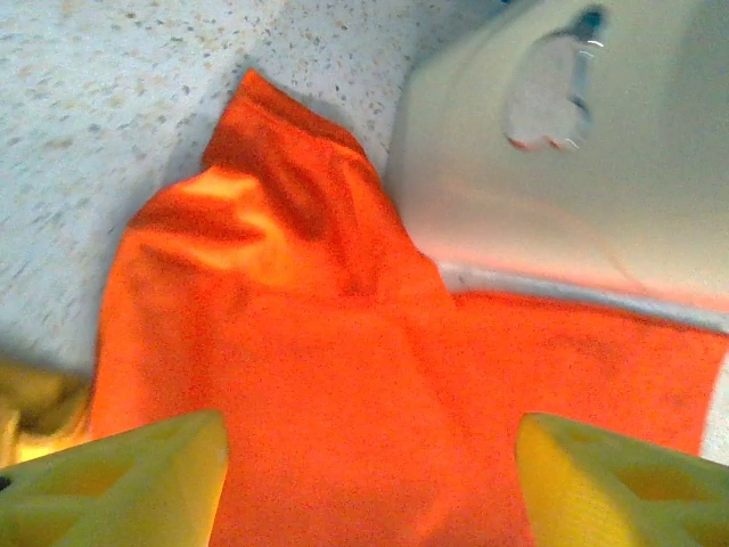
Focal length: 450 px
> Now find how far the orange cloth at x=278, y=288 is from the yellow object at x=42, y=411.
0.113 metres.
